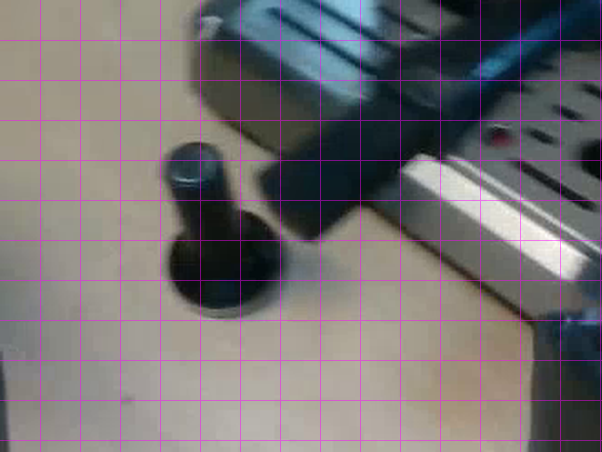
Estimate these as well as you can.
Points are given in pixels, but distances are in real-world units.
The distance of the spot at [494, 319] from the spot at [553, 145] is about 2.9 inches.
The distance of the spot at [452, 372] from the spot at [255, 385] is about 3.0 inches.
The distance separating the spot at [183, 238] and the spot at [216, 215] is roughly 1.6 inches.
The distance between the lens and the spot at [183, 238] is 18.7 inches.
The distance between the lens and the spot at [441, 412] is 16.7 inches.
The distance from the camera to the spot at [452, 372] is 17.1 inches.
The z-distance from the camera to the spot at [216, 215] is 17.3 inches.
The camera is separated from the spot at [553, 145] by 16.7 inches.
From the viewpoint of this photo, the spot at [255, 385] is 17.5 inches away.
